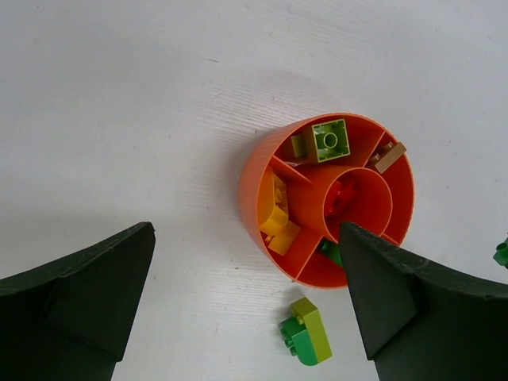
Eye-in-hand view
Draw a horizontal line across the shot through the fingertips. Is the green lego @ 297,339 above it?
No.
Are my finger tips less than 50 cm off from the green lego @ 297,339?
Yes.
